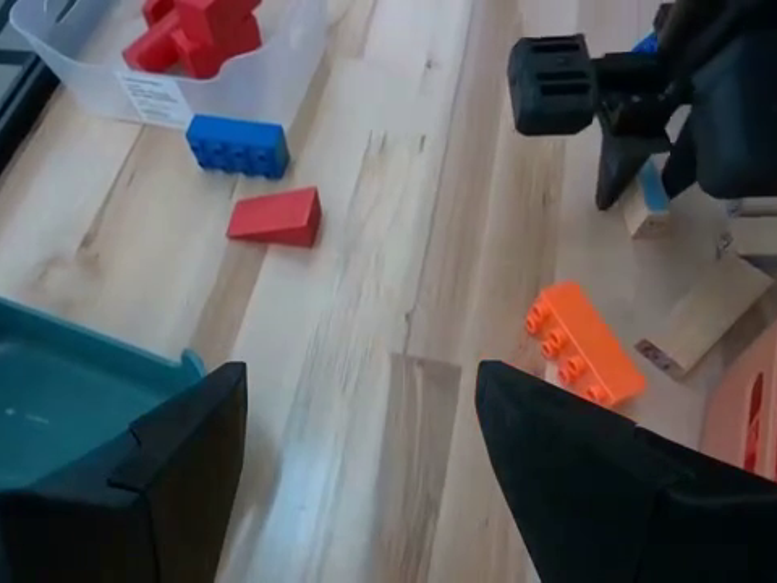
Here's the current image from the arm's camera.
If the arm picks up objects in order from the left of the image to the right, which does it grab first, the red wedge or the orange brick at (585, 339)?
Answer: the red wedge
To wedge a folded napkin into the gap between the orange brick at (585, 339) and the red wedge, which side of the red wedge should it go against, from the camera's view: right or left?
Answer: right
